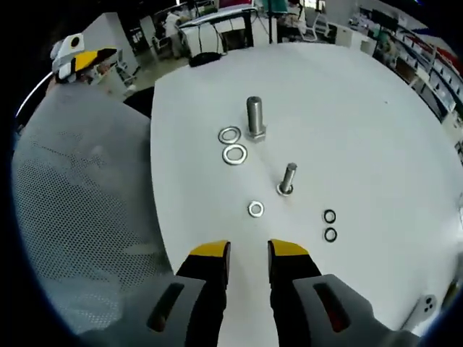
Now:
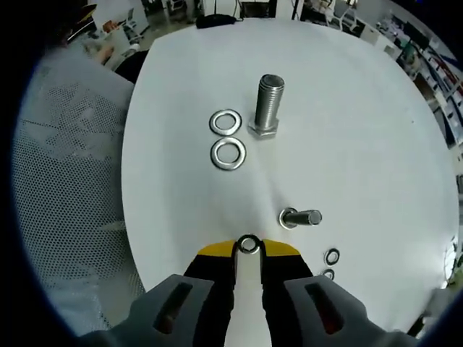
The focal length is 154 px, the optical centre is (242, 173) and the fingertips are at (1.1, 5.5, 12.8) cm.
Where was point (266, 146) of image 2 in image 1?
[261, 145]
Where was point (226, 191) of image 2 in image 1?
[237, 179]
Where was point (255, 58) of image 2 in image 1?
[242, 85]
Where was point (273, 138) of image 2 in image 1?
[265, 139]
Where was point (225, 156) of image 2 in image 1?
[232, 156]
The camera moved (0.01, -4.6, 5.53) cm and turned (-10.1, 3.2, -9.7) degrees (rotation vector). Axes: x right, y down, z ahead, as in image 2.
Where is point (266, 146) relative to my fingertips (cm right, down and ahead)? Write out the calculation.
Match in image 1: (261, 145)
Lens distortion: small
With the camera's turn undone = (261, 145) rotated by (10.1, -3.2, 9.7) degrees = (260, 119)
Shift in y = 119 - 146 = -27 px
Pixels from centre = 119 - 173 = -54 px
Depth = (focal length · move down - pixels from centre · move ahead) / shift = (154 · (-4.6) - (-54) · 5.53) / (-27) = (-708.4 - (-298.62)) / (-27) = -409.78 / (-27) = 15.2 cm
Right of the camera ≈ 2.4 cm
Down from the camera ≈ -2.8 cm
Offset = (right, down, depth) - fingertips = (2.4, -2.8, 15.2) - (1.1, 5.5, 12.8) = (1.3, -8.3, 2.4) cm
Between the fingers? no
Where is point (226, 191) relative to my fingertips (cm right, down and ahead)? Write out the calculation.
Match in image 1: (237, 179)
Lens distortion: small
With the camera's turn undone = (237, 179) rotated by (10.1, -3.2, 9.7) degrees = (230, 150)
Shift in y = 150 - 191 = -41 px
Pixels from centre = 150 - 173 = -23 px
Depth = (focal length · move down - pixels from centre · move ahead) / shift = (154 · (-4.6) - (-23) · 5.53) / (-41) = (-708.4 - (-127.19)) / (-41) = -581.21 / (-41) = 14.2 cm
Right of the camera = (x - centre x) · depth / focal length = (226 - 242) · 14.2 / 154 = -1.5 cm
Down from the camera = (y - centre y) · depth / focal length = (191 - 173) · 14.2 / 154 = 1.7 cm
Offset = (right, down, depth) - fingertips = (-1.5, 1.7, 14.2) - (1.1, 5.5, 12.8) = (-2.6, -3.8, 1.4) cm
Between the fingers? no
